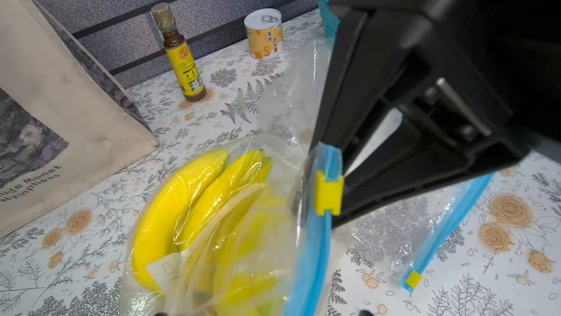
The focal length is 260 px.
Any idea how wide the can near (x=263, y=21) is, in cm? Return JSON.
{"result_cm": 6.9}
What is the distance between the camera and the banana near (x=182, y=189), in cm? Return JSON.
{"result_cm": 22.4}
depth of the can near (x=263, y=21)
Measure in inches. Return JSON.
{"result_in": 19.6}
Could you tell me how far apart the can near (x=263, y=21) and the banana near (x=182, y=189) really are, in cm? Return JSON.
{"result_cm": 40.9}
